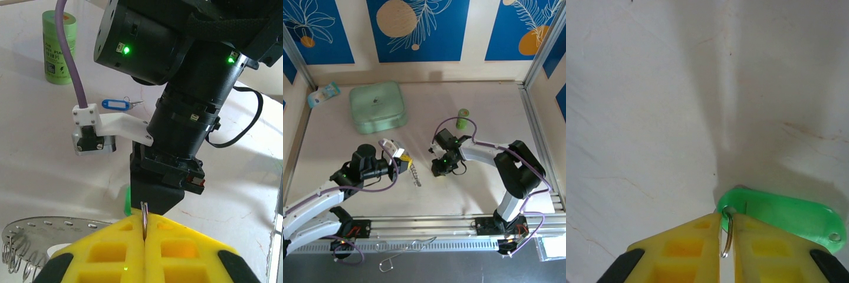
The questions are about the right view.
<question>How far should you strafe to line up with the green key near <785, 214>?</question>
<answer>It's 2.2 cm to the right.</answer>
